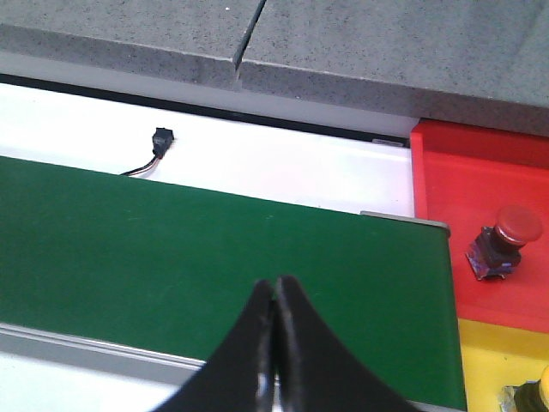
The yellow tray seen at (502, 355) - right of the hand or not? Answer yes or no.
Yes.
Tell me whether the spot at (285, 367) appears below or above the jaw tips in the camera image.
Below.
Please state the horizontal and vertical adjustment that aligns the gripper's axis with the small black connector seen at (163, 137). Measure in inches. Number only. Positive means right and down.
-5.3, 1.6
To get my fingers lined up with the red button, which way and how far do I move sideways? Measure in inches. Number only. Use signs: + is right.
8.2
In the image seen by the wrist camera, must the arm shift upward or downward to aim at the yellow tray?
down
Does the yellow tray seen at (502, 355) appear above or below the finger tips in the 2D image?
Below.
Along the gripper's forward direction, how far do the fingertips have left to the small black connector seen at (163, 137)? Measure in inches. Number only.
15.7
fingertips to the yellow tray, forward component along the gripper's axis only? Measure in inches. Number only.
7.9
